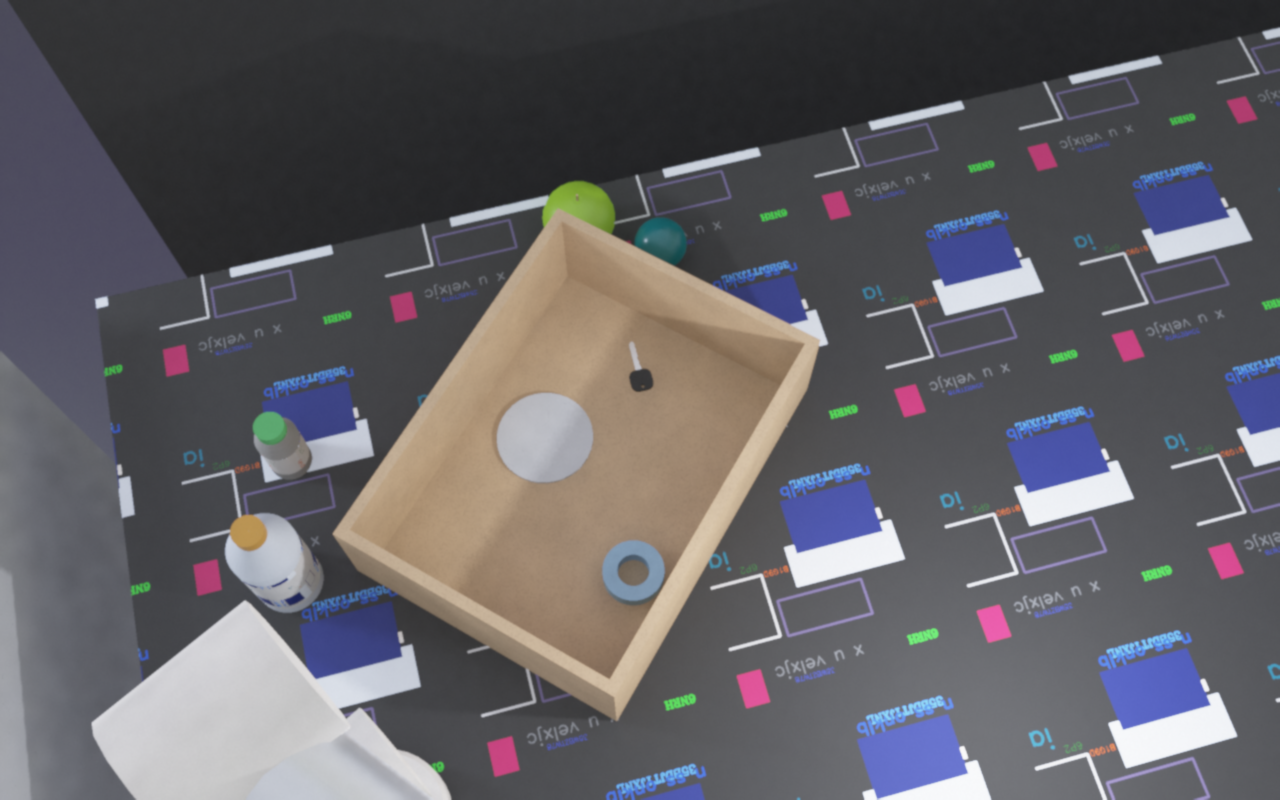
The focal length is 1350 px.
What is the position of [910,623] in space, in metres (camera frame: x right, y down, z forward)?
(0.266, 0.220, 1.333)

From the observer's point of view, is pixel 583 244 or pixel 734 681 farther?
pixel 583 244

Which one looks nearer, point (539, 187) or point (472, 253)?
point (472, 253)

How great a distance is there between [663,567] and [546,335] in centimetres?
29.2

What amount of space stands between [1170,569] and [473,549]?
0.70 meters

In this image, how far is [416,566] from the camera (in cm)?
135.3

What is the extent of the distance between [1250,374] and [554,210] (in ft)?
2.49

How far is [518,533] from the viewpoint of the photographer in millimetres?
1367

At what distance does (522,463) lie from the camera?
4.568ft

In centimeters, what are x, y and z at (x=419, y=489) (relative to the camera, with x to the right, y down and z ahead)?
(-22.4, 9.1, 137.2)

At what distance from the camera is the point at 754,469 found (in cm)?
133.9

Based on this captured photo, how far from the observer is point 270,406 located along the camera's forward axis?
1426 millimetres

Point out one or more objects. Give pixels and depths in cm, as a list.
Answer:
- ball [662,240]: 144.1 cm

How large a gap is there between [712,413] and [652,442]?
0.233 feet

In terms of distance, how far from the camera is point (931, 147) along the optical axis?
155.1cm

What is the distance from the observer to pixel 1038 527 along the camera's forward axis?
1.37 m

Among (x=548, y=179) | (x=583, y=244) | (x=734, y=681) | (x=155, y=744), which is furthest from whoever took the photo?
(x=548, y=179)

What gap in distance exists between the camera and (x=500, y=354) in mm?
1401
